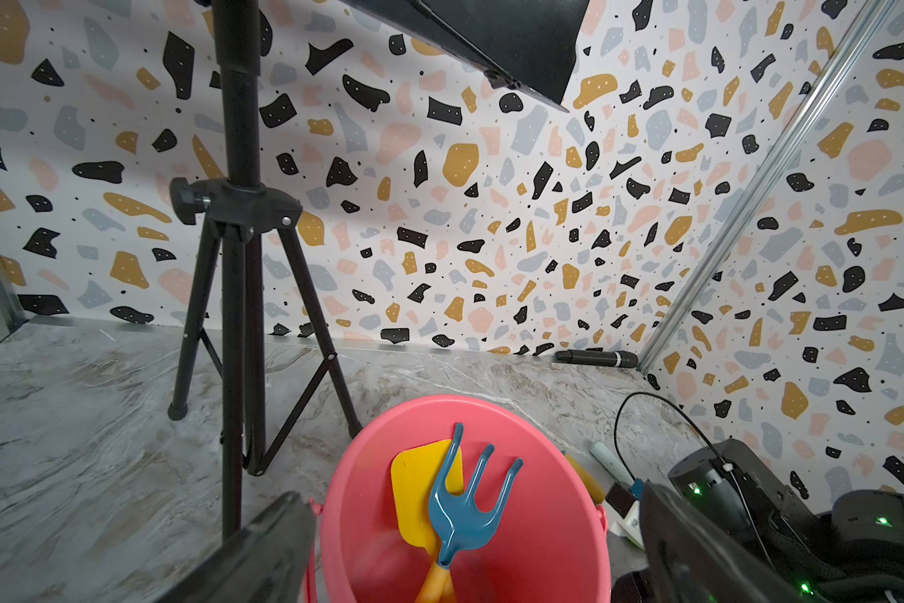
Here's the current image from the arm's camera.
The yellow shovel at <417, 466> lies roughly 10 in from the fingertips.
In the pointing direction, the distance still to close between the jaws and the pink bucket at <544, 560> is 5 in.
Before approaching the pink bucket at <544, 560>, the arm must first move 2 in to the right and 9 in down.
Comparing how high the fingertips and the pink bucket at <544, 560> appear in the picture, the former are higher.
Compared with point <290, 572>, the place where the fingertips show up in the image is higher.
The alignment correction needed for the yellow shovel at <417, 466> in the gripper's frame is 2 in to the left and 7 in down.
